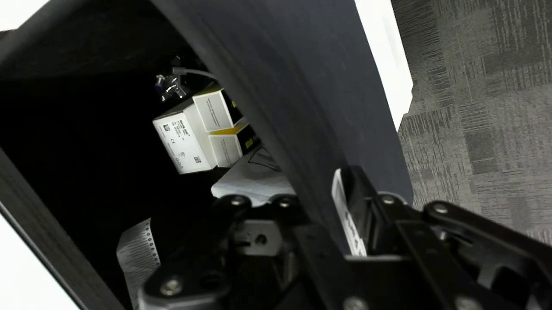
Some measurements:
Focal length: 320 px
When the surface at (475,68) and the surface at (526,275) are compared by distance to the camera, the closer is the surface at (526,275).
In the real scene, the surface at (526,275) and the surface at (441,86) are separated by 1315 mm, point to point.
Between the surface at (482,198) and the surface at (498,271), the one that comes first in depth is the surface at (498,271).
The camera is separated from the surface at (42,205) by 184 mm.
The surface at (262,240) has a depth from the camera of 106 mm.
From the viewpoint of this photo, the surface at (441,86) is 1238 mm away.
